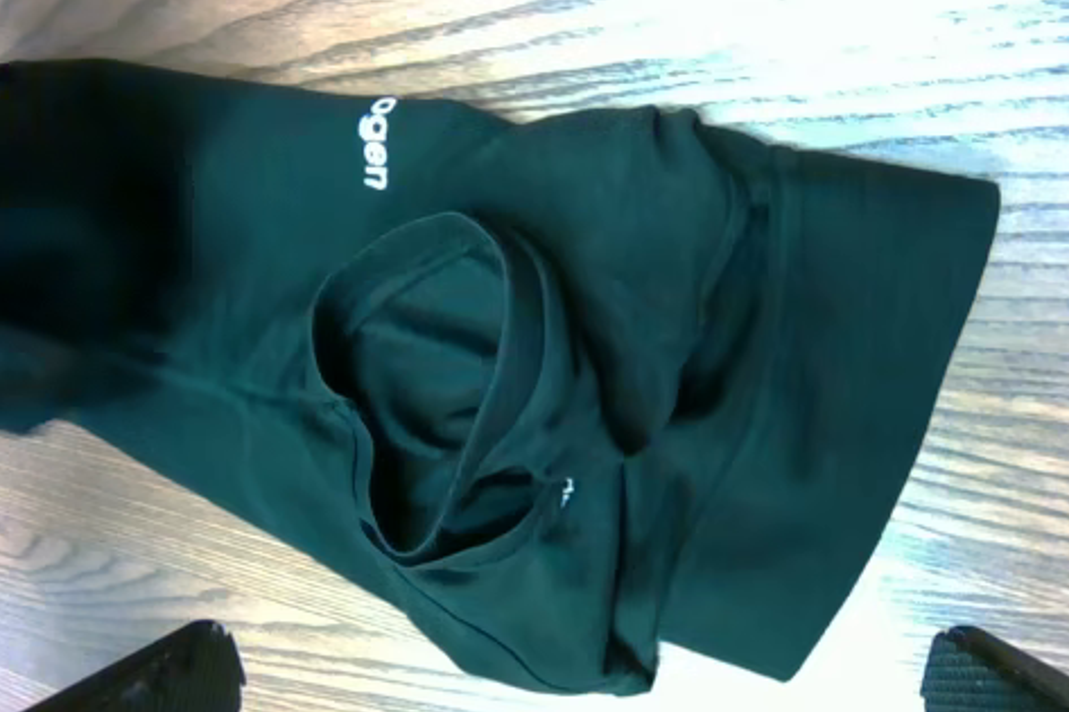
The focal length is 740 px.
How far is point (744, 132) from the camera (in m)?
0.233
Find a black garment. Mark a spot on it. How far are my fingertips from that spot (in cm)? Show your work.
Where the fingertips would meet: pixel (579, 664), depth ~ 9.5 cm
Black garment: pixel (534, 356), depth ~ 21.7 cm
Forward = object depth - fingertip depth = 21.7 - 9.5 = 12.2 cm
Right of the fingertips ~ -1.3 cm
Down from the fingertips ~ -4.6 cm
Total distance = sqrt(forward**2 + right**2 + down**2) = sqrt(12.2**2 + (-1.3)**2 + (-4.6)**2) = 13.1 cm
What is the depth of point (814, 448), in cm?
25.0
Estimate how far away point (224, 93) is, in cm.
27.9
